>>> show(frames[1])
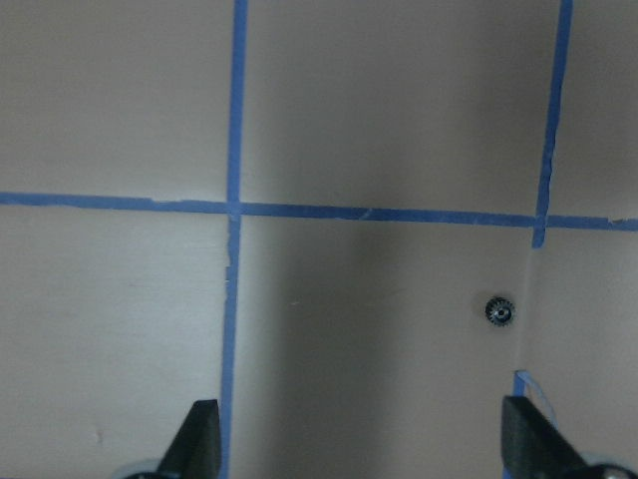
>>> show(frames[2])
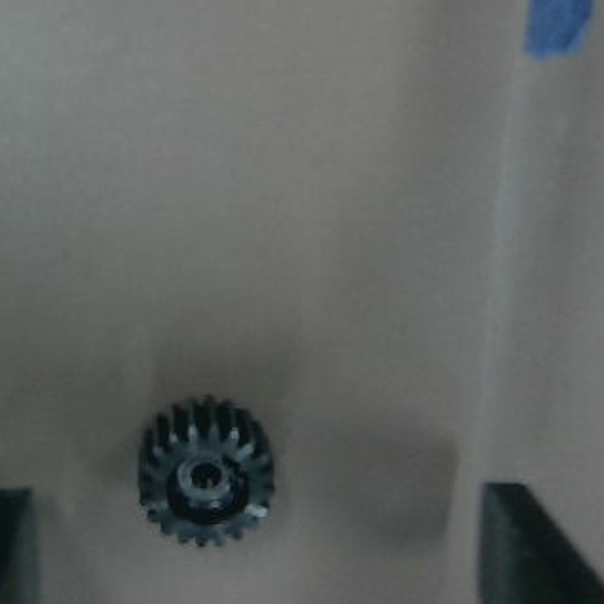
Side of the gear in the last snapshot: left.
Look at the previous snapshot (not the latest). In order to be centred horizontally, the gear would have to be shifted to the left.
